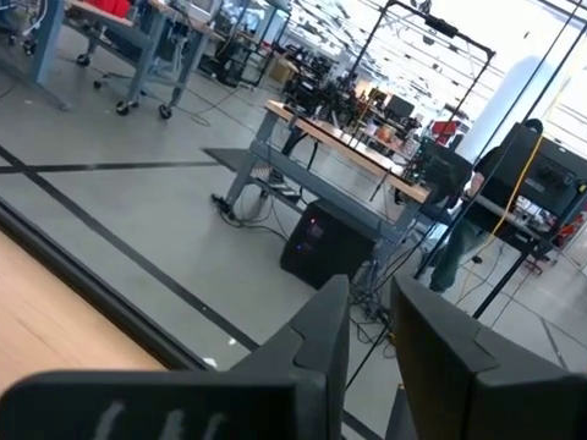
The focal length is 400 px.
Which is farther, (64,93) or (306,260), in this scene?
(64,93)

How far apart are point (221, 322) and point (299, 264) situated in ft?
2.390

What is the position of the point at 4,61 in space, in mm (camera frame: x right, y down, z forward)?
(-2021, -1114, 2944)

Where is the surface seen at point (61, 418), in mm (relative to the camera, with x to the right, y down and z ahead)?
(-21, 18, 37)

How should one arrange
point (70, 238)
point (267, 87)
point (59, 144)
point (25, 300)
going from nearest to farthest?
point (25, 300)
point (70, 238)
point (59, 144)
point (267, 87)

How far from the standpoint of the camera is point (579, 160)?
89.07 inches

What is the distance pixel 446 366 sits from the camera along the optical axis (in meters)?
0.064

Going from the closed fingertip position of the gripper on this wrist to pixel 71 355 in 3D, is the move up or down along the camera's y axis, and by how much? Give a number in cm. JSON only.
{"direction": "down", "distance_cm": 9.9}

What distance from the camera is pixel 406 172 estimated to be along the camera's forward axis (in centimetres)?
245.2

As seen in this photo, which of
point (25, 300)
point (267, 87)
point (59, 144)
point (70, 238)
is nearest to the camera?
point (25, 300)

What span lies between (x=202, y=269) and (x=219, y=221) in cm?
57.3

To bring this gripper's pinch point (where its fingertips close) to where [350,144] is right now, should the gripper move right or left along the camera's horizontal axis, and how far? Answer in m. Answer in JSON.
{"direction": "right", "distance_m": 0.331}

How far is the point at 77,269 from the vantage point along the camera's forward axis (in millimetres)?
428

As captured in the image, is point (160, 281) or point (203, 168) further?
point (203, 168)

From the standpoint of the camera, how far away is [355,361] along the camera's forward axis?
2.002 meters

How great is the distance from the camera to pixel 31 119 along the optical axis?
8.472 ft

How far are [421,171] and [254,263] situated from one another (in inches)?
47.74

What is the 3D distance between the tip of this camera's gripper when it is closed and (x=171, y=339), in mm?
339

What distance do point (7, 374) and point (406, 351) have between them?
1.148 ft

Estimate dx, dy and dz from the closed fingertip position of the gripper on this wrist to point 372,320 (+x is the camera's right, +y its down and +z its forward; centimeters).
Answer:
(47.0, 60.3, 228.1)

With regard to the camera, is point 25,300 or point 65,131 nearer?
point 25,300

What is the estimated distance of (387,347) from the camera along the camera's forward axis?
7.385 feet

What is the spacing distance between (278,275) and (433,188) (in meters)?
1.154

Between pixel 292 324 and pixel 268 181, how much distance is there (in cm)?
280.4

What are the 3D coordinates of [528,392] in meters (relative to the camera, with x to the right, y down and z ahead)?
(0.027, 0.020, 0.042)

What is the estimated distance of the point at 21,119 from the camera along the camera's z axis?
2525mm

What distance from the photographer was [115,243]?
1.909 metres
